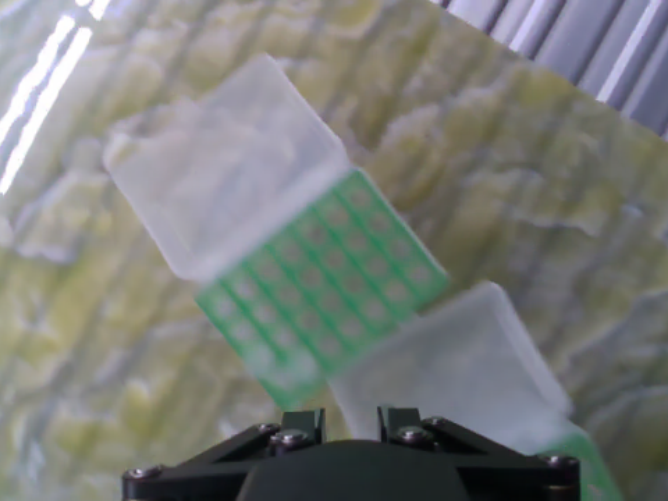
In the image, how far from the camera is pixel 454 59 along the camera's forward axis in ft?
1.596

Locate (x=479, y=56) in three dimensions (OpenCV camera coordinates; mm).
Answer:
(114, -152, 486)

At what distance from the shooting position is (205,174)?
491 mm

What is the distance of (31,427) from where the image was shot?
19.81 inches

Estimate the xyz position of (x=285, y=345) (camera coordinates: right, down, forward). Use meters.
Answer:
(-0.027, 0.054, 0.359)

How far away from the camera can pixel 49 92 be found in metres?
0.497

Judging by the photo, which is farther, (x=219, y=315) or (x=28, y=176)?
(x=28, y=176)

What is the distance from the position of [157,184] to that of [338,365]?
22.5cm

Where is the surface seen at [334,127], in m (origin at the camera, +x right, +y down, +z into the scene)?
(0.001, -0.096, 0.491)

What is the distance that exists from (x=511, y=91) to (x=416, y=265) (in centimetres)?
20.6

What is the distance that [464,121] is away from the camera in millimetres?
487

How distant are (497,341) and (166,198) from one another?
0.280 m

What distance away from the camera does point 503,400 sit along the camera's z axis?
1.595 feet

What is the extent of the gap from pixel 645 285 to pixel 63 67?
19.02 inches

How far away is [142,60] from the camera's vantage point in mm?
494

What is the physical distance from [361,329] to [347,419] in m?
0.157

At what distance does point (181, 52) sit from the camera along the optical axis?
0.493m

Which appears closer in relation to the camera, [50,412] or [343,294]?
[343,294]

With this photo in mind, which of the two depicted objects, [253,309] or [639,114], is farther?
[639,114]

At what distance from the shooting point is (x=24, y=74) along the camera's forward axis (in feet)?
1.631

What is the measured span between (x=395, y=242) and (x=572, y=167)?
0.681ft
